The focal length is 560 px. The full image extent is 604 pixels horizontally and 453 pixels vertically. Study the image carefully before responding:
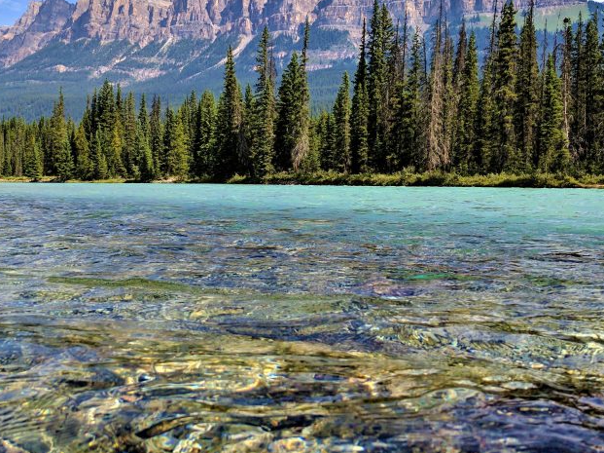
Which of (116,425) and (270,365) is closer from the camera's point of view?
(116,425)

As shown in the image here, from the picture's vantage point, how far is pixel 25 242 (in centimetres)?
1444

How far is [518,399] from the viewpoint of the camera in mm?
4306

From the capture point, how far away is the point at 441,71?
2865 inches

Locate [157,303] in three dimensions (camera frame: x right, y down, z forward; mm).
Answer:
(-1961, 1024, 7552)

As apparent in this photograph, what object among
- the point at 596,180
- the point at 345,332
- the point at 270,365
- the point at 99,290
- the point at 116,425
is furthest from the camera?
the point at 596,180

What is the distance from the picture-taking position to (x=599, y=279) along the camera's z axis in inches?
368

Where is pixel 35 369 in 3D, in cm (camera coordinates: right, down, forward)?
(-229, 122, 481)

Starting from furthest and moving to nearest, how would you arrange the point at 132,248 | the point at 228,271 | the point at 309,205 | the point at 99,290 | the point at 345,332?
1. the point at 309,205
2. the point at 132,248
3. the point at 228,271
4. the point at 99,290
5. the point at 345,332

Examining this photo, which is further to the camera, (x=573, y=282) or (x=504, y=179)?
(x=504, y=179)

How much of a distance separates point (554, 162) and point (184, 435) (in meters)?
61.4

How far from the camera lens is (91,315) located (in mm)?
6895

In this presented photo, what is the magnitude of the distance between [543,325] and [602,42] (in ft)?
236

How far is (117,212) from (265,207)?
752 cm

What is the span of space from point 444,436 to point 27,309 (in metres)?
5.58

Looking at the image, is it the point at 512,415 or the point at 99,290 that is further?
the point at 99,290

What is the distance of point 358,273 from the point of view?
32.6 feet

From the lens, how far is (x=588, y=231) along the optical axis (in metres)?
16.9

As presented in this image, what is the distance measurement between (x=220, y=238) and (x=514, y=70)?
6162cm

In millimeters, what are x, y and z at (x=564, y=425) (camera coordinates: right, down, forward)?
(1731, 1302, 3862)

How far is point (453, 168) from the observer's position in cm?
6772

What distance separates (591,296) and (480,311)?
198 cm

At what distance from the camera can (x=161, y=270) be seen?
33.3ft
